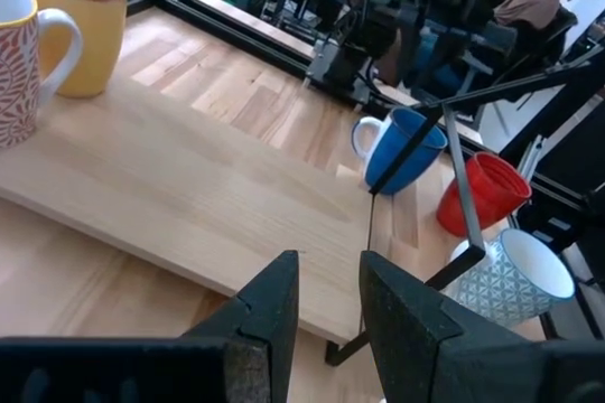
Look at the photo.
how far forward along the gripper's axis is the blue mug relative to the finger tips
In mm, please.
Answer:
Approximately 403 millimeters
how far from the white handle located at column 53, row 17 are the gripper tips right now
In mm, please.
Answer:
Approximately 286 millimeters
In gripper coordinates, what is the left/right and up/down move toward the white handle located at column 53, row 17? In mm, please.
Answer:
Left 189 millimeters; up 94 millimeters
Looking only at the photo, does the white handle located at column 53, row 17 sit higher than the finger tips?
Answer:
Yes
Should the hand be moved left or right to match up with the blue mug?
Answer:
Right
